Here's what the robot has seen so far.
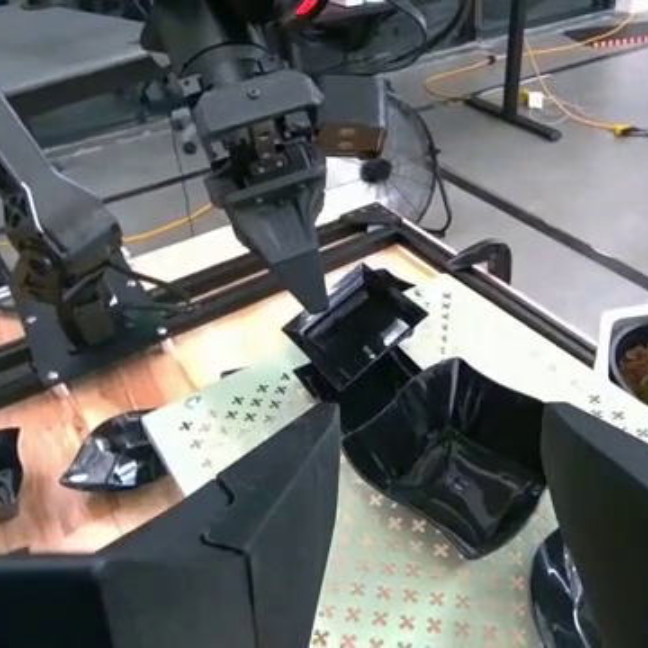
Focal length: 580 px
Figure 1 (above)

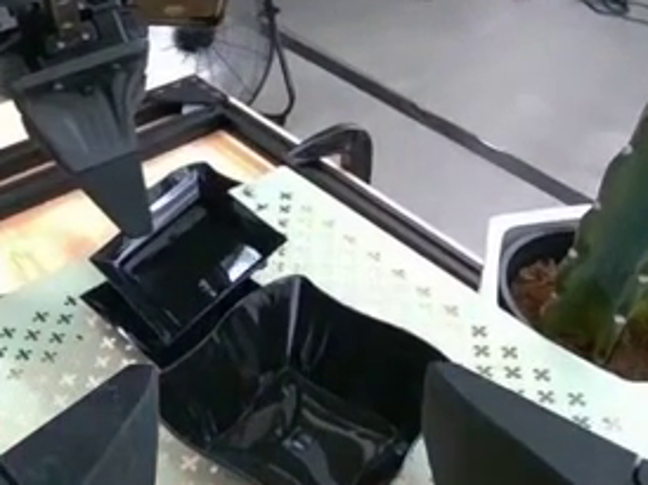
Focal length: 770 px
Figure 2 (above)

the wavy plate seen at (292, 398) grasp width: 0.1 m.
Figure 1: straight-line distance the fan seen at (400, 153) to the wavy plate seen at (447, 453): 1.9 m.
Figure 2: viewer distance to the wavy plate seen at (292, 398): 0.3 m.
